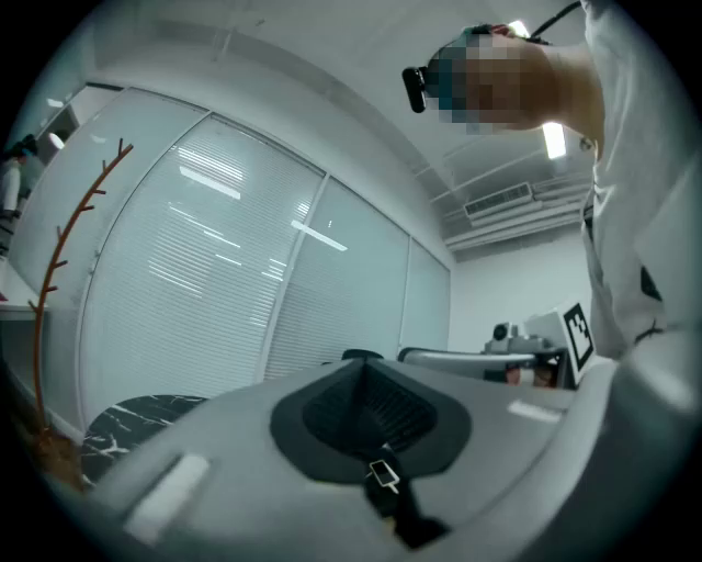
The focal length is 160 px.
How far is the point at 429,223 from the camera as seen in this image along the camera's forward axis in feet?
6.476

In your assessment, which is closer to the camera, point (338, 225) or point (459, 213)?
point (338, 225)

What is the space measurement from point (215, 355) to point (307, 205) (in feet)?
3.243

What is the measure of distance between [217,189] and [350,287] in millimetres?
988

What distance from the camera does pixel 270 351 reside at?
2.488ft

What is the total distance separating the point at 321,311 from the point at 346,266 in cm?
34.0

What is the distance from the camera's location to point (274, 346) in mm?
774

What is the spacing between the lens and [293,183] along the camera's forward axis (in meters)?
0.961

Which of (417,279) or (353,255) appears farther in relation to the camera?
(417,279)

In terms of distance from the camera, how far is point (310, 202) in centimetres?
101.8

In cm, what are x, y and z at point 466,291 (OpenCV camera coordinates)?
(168.0, 18.9, 217.9)

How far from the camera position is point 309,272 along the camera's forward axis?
0.948m

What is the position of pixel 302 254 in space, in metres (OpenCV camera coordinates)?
(-0.301, -0.145, 0.940)

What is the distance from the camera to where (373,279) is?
122.7 cm

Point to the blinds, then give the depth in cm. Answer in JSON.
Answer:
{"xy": [218, 274], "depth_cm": 67.4}

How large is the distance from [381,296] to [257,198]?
41.85 inches

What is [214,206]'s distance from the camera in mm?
675

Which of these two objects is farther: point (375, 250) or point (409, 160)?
point (409, 160)
